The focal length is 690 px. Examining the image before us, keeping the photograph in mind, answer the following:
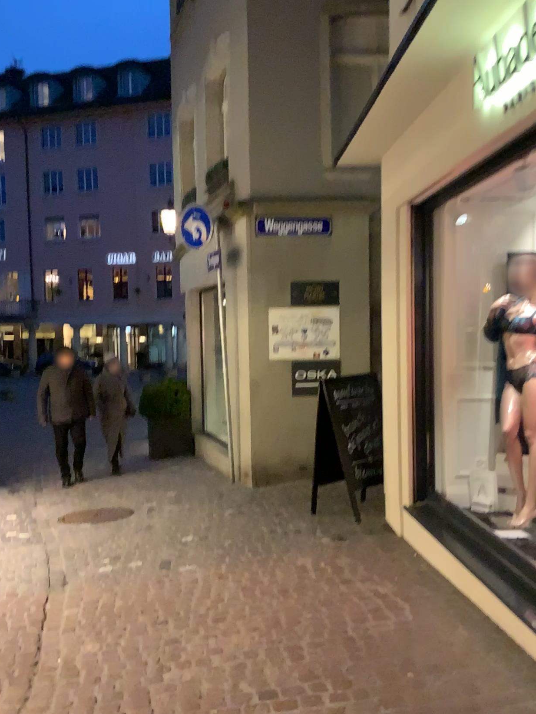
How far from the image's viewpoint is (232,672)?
3.07m

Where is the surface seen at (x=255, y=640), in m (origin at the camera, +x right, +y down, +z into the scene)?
(-0.06, 1.41, 3.42)

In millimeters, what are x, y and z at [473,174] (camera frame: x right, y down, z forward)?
(1155, -1024, 3909)

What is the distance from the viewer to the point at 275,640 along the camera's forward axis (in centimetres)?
341

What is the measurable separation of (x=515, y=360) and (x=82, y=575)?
324cm

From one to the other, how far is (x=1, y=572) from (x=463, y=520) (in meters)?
3.17

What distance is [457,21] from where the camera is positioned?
10.3ft

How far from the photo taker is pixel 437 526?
4580 mm

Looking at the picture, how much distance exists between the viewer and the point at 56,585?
4.49 meters

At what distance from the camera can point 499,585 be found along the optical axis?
359cm

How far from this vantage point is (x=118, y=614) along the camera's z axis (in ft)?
12.8

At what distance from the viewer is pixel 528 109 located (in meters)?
3.03

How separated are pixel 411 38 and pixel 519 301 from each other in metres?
1.94

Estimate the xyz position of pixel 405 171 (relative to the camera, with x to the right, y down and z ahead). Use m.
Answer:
(0.94, -1.28, 4.78)

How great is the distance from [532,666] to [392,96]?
3.15 m

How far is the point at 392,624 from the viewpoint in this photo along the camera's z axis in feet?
11.6
